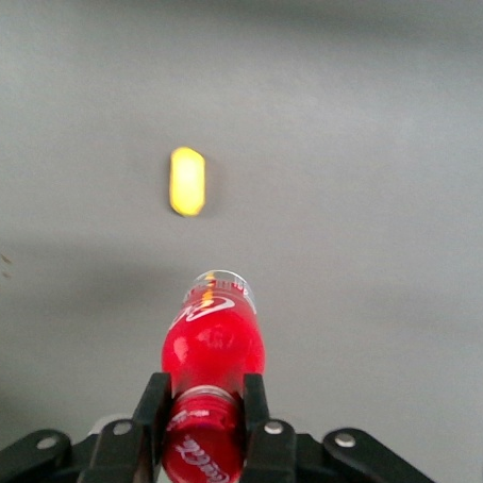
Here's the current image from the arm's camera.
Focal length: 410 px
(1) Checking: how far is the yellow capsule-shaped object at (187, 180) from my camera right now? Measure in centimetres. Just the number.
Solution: 49.1
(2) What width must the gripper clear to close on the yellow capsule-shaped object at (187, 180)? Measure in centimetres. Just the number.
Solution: 4.1
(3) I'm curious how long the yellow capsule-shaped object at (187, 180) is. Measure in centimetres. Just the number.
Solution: 8.2
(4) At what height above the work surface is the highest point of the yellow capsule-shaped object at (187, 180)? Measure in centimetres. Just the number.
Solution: 4.3
